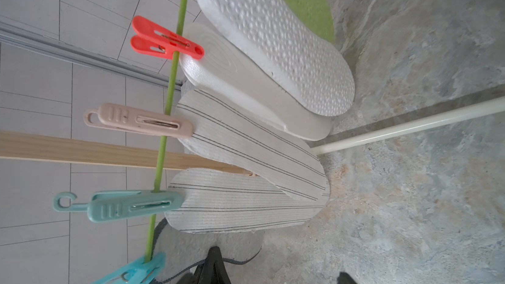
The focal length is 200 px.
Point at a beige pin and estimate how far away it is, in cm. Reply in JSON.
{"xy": [138, 122], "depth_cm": 14.4}
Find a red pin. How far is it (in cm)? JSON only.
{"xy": [163, 43], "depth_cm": 13.5}
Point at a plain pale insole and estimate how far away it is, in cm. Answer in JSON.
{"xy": [249, 92], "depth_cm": 19.4}
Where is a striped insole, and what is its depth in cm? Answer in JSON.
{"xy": [242, 205], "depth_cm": 21.8}
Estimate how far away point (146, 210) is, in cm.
14.1
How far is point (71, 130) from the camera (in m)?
0.58
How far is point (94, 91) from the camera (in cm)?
63.1
